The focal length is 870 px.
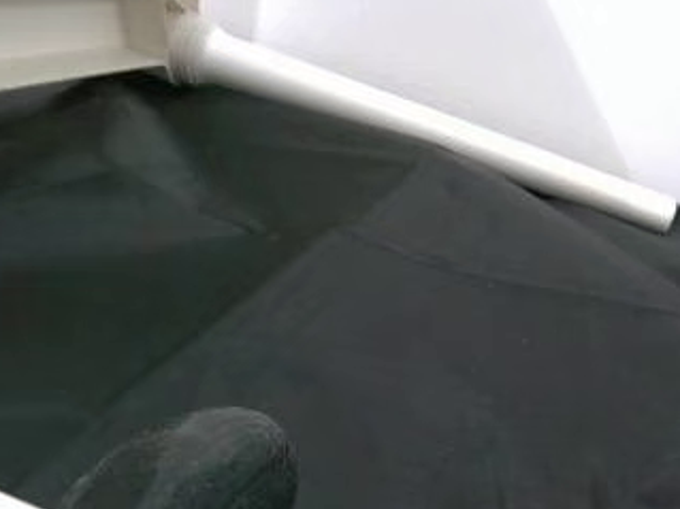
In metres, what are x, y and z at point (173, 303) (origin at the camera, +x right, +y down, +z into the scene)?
(-0.060, 0.018, 0.328)

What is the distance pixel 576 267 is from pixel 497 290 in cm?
6.2

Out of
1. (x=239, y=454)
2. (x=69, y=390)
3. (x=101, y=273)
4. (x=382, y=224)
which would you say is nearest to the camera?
(x=239, y=454)

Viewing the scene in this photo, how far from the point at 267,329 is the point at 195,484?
24.4 cm

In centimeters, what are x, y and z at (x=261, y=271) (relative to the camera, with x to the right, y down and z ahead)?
(-3.2, 0.7, 36.9)

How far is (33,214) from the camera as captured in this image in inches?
15.13

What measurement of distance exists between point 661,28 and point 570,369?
1.257ft

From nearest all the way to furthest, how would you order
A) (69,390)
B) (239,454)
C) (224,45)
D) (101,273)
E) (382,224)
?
(239,454), (69,390), (101,273), (382,224), (224,45)

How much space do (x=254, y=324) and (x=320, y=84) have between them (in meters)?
0.358

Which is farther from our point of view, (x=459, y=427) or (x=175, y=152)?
(x=175, y=152)

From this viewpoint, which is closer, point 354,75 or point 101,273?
point 101,273

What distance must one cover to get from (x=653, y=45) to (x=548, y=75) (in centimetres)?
8.0

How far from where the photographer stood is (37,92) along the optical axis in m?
0.559

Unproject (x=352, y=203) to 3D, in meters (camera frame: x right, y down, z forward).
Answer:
(0.007, -0.027, 0.467)

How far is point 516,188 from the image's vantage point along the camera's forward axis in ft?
1.695

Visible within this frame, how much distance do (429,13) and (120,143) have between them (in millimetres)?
289

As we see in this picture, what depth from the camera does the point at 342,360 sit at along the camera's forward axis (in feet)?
1.005

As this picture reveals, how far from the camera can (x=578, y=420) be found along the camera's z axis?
0.297 metres

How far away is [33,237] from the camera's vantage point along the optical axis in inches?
14.20

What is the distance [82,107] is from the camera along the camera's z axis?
554 mm

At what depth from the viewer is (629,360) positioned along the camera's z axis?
1.151 feet

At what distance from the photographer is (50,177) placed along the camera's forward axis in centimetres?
43.0
